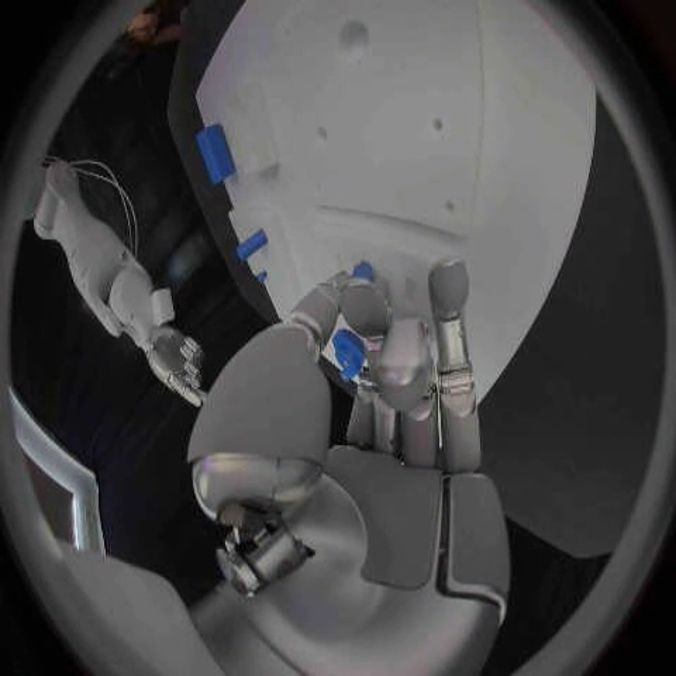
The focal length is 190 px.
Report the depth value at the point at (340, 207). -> Roughly 118 millimeters
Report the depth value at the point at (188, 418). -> Roughly 781 millimeters
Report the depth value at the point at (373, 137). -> Roughly 79 millimeters
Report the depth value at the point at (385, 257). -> Roughly 119 millimeters
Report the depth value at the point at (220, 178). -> Roughly 165 millimeters
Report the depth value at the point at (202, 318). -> Roughly 1107 millimeters
